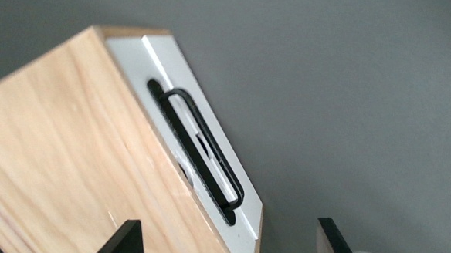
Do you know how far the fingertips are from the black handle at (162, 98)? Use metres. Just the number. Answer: 0.217
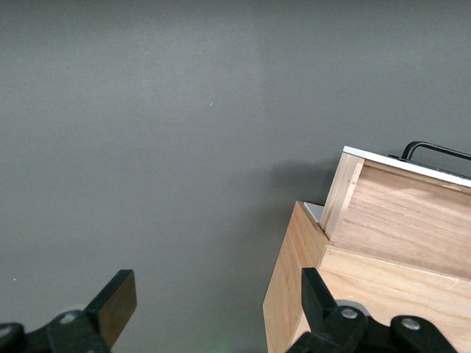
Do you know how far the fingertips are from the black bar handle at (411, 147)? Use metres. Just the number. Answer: 0.366
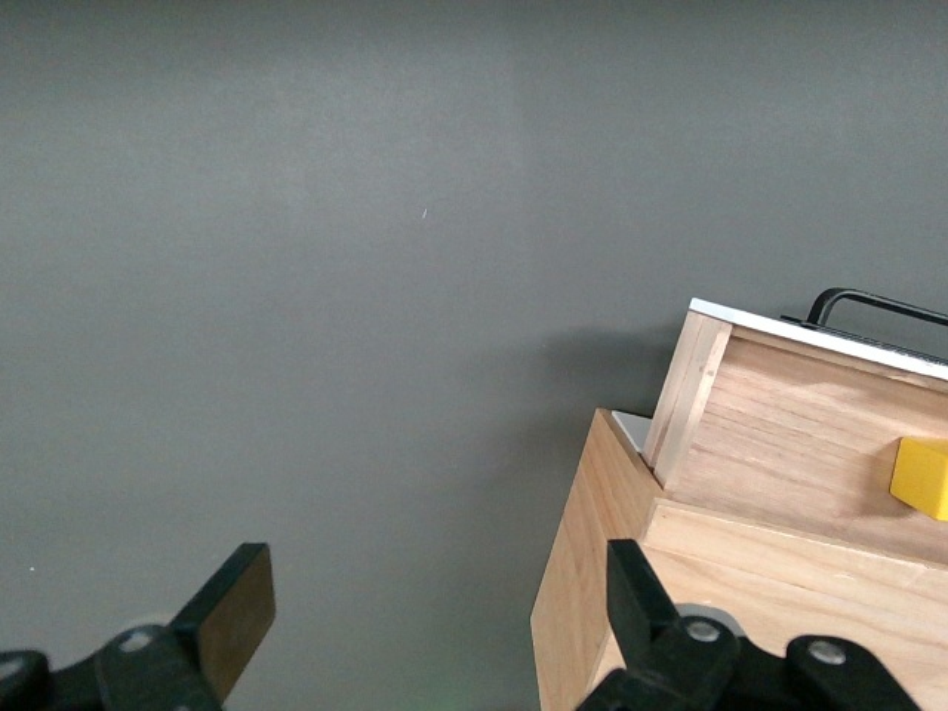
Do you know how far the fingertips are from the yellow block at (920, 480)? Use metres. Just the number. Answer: 0.442
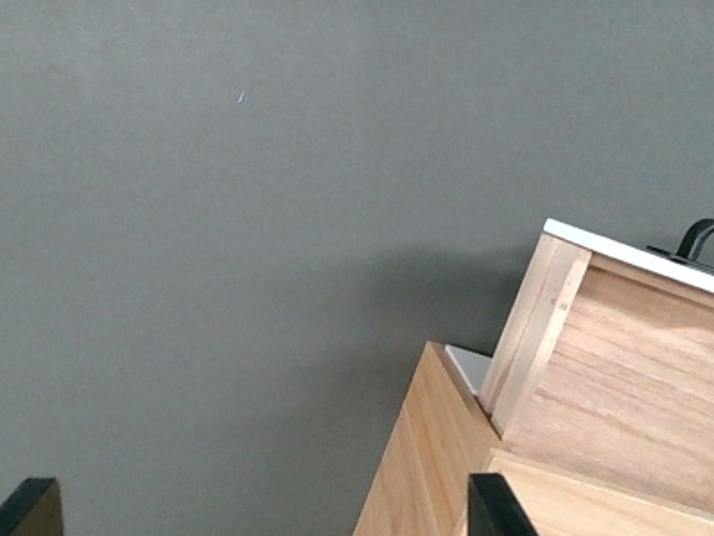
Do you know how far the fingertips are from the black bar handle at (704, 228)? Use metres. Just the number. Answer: 0.370
